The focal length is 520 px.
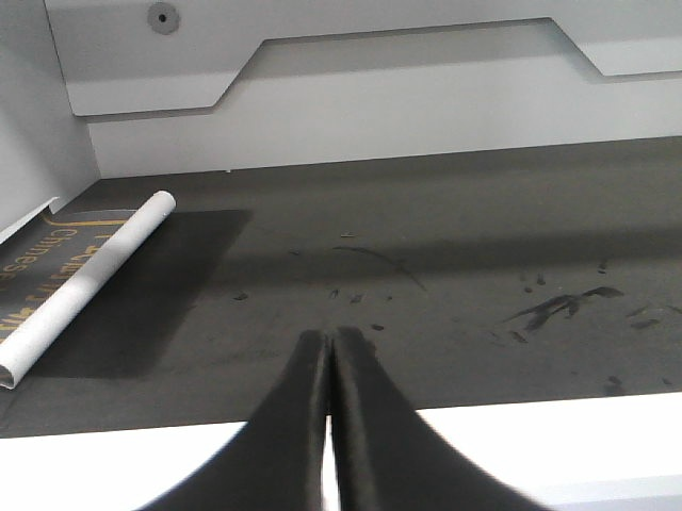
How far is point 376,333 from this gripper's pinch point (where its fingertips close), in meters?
0.377

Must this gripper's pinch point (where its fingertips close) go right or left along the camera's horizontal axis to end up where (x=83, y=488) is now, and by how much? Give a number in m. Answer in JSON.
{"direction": "left", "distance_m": 0.155}

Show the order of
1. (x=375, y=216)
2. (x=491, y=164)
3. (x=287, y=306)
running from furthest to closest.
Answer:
(x=491, y=164)
(x=375, y=216)
(x=287, y=306)

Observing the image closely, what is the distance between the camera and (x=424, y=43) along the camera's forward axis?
95.5 cm

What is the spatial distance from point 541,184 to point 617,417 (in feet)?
1.795

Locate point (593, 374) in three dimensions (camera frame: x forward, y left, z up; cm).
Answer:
(41.6, -20.9, -11.3)

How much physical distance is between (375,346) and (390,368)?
0.034 metres

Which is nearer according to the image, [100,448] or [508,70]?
[100,448]

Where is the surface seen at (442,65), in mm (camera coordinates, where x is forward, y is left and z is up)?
(971, -211, 305)

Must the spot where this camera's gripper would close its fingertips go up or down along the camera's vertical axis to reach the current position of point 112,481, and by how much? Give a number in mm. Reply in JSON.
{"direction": "down", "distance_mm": 131}

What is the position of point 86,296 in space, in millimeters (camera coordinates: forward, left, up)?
(558, 254, -69)

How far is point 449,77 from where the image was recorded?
0.981 metres

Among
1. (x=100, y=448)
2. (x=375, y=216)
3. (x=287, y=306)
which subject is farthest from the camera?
(x=375, y=216)

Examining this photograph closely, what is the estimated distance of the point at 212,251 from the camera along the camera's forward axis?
693 millimetres

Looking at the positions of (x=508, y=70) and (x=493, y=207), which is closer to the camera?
(x=493, y=207)

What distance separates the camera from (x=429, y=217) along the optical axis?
743 millimetres

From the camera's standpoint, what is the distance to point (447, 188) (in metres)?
0.850

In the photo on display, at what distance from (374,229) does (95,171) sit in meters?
0.627

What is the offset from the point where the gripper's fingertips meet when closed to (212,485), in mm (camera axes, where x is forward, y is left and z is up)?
(-58, 14, 0)

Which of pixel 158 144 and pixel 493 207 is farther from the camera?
pixel 158 144

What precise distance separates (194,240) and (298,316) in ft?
0.880

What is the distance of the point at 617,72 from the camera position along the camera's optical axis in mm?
966

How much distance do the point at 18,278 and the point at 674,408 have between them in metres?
0.687

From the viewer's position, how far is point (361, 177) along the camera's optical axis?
37.27 inches

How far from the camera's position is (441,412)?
1.171 ft

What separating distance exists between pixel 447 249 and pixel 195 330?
311 millimetres

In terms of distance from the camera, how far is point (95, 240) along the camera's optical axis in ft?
2.471
